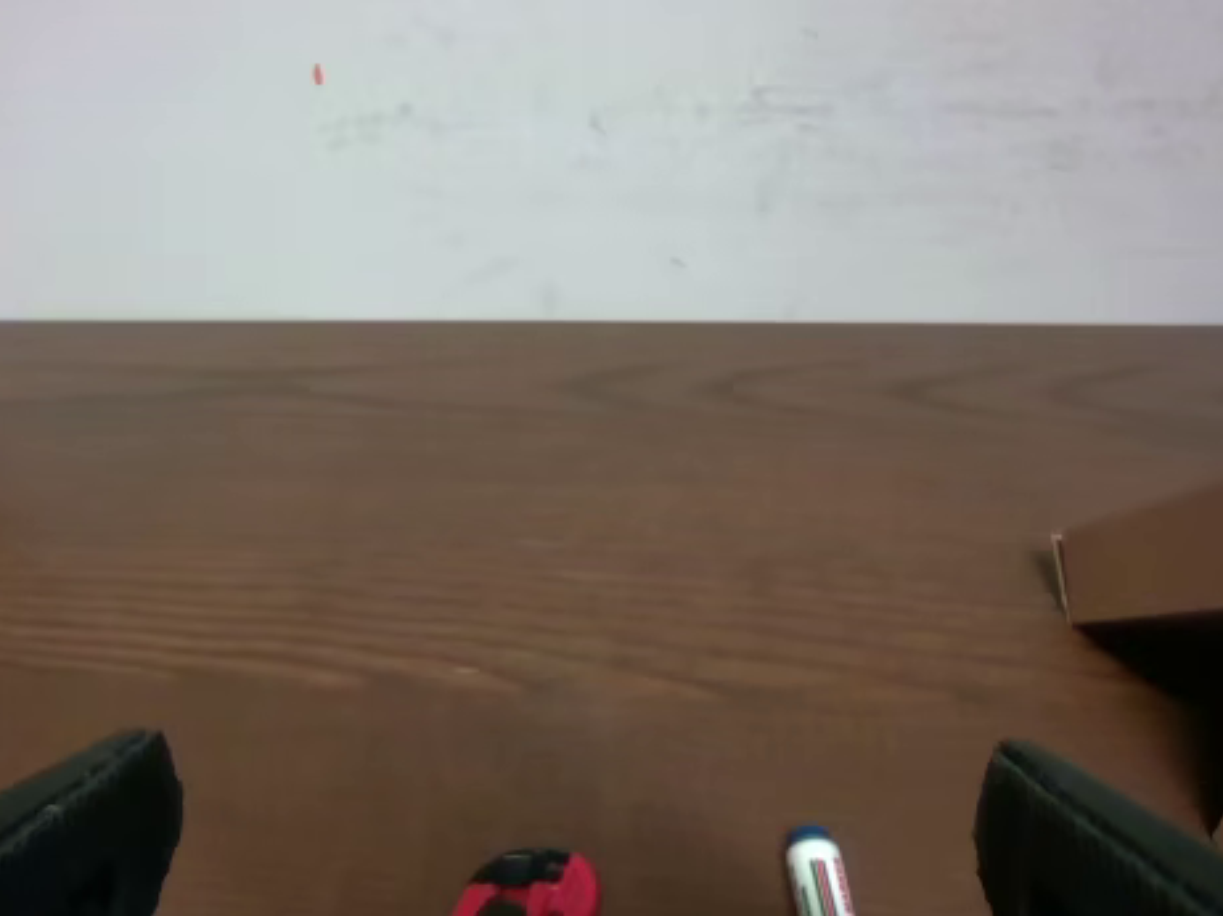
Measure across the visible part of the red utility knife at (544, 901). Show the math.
Physical size ≈ 3.9 cm
Edge pixels: (459, 901), (596, 901)
Apparent size = 596 − 459 = 137 px
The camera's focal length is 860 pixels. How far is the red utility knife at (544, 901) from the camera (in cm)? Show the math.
Depth = focal length × physical size ÷ apparent size = 860 × 3.9 ÷ 137 = 24.5 cm
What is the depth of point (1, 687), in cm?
33.1
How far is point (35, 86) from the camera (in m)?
0.541
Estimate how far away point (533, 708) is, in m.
0.317
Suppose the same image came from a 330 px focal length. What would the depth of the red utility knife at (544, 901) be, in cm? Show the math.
Depth = focal length × physical size ÷ apparent size = 330 × 3.9 ÷ 137 = 9.4 cm
